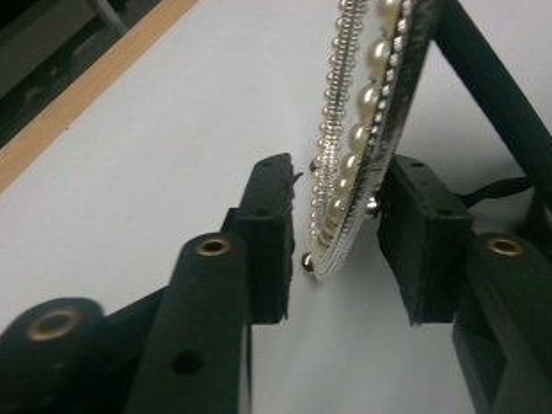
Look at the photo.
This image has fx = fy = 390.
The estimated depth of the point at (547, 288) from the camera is 2.5 inches.
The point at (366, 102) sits 3.0 inches from the camera.
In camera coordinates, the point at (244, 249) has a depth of 3.1 inches.
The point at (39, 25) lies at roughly 65.1 inches from the camera.
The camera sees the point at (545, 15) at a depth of 8.9 inches.
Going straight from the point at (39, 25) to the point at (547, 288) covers 79.7 inches.
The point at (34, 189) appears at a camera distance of 11.7 inches.
